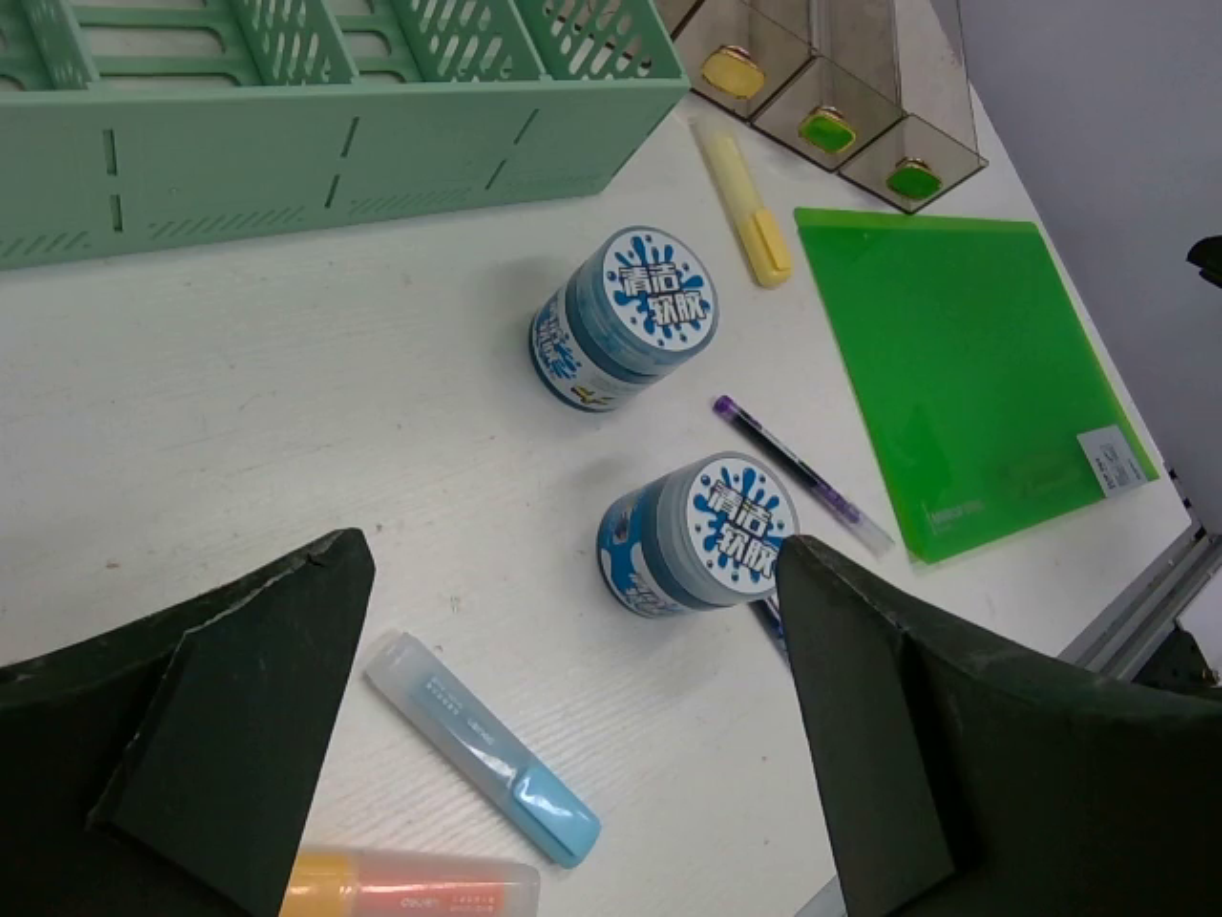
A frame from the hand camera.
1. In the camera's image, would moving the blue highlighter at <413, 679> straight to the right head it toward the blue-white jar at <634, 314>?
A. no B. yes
B
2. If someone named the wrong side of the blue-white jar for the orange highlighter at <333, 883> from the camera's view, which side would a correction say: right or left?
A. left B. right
A
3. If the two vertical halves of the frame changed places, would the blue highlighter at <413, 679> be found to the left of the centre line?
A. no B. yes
A
